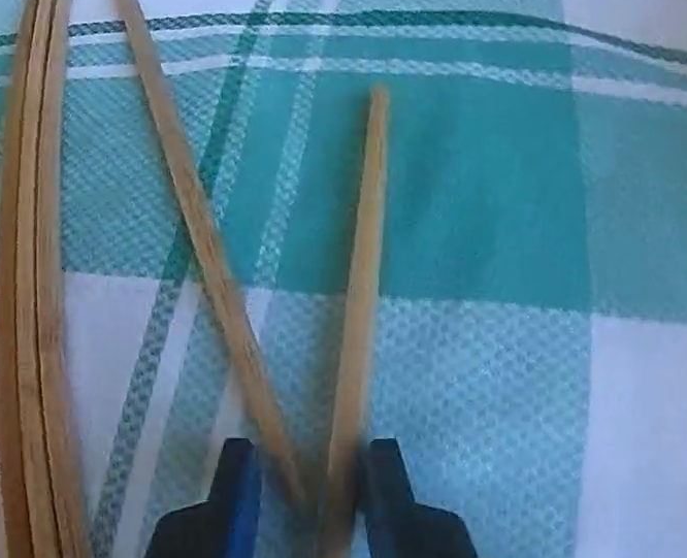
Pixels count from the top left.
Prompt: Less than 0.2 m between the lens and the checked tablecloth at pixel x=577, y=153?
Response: yes

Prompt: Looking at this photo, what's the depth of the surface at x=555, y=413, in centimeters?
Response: 13.2 cm

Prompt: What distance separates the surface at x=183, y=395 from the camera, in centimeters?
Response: 14.2 cm

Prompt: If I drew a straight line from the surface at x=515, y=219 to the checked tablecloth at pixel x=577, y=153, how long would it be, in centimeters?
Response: 2.9 cm

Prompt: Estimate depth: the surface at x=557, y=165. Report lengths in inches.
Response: 6.3 in

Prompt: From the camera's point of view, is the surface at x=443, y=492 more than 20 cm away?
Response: no

